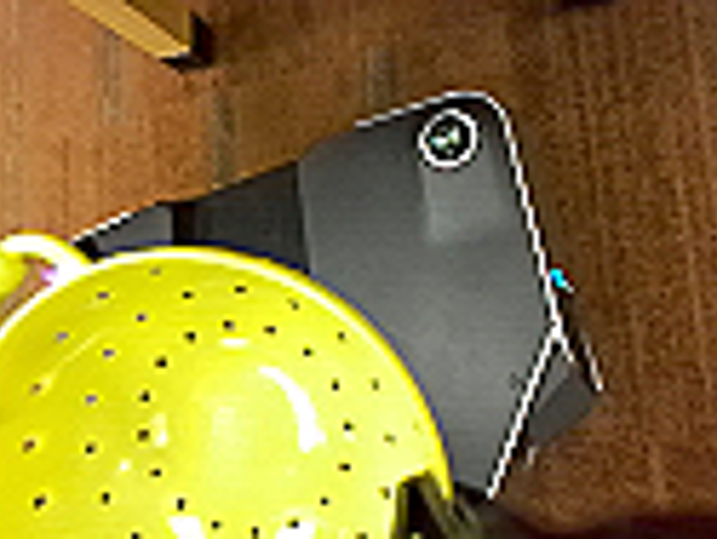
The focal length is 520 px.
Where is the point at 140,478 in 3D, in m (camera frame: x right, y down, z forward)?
(-0.063, 0.061, 0.149)

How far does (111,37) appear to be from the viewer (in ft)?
3.603

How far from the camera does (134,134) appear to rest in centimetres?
105.2

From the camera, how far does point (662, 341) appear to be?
0.656 meters

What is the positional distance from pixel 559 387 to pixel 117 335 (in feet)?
1.201

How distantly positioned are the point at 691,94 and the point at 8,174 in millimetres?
1364

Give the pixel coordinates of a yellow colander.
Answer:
(192, 409)

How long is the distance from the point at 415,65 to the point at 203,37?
1.453 ft

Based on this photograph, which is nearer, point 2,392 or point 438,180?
point 2,392

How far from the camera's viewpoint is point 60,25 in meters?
1.168

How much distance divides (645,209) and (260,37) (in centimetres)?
70.0

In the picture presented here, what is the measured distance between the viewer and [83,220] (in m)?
1.098

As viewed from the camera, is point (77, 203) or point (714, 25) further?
point (77, 203)

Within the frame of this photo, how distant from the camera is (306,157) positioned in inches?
22.44

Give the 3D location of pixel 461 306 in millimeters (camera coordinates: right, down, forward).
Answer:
(92, 33, 463)

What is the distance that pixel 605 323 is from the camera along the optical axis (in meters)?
0.682

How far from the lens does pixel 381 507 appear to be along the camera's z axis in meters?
0.152
